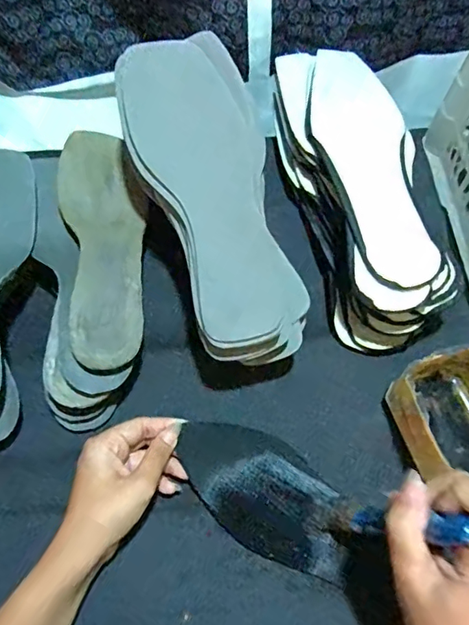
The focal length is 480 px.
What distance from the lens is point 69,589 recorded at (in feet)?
1.028

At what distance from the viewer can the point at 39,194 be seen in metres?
0.444

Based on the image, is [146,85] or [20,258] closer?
[146,85]

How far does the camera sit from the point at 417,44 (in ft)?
2.042

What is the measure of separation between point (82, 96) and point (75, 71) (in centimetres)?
3.0

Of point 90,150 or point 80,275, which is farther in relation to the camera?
point 90,150

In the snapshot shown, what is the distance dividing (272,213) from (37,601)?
0.369 meters

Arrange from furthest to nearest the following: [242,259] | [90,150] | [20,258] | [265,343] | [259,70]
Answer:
[259,70]
[90,150]
[20,258]
[242,259]
[265,343]

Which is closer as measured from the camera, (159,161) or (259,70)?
(159,161)

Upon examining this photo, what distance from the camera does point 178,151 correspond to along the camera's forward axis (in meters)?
0.388

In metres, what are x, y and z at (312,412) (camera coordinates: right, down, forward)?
(0.066, 0.084, 0.408)

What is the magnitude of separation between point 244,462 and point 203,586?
0.091 meters

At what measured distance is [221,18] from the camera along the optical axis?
555 millimetres

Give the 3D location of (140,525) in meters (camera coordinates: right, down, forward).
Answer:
(-0.071, 0.161, 0.367)

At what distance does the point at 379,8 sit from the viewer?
0.559 meters

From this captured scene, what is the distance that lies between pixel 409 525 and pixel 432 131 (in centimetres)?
41.8

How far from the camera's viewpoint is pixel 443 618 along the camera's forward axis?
0.239 m

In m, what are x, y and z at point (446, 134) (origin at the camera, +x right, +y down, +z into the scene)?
(0.216, -0.181, 0.493)

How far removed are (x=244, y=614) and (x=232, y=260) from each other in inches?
10.24

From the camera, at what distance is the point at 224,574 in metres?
0.355

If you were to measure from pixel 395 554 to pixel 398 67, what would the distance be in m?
0.618

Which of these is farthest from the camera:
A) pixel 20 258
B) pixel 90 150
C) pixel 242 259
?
pixel 90 150

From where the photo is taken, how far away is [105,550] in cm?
32.5
